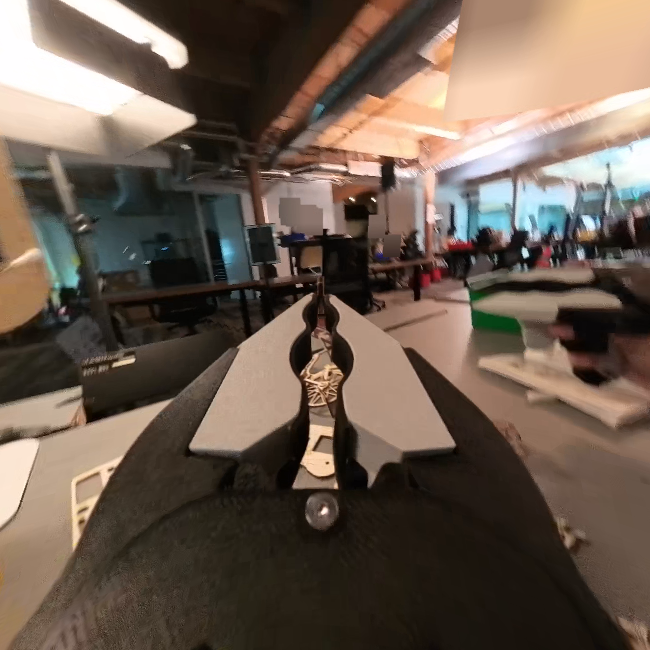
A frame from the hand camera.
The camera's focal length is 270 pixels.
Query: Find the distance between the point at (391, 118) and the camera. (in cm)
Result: 487.8
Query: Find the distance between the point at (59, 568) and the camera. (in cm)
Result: 18.1
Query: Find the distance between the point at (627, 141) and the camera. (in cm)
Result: 432.4
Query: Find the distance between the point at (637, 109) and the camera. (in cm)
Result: 412.1
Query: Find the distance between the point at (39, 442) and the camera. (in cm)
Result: 32.5
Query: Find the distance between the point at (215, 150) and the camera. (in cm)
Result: 478.3
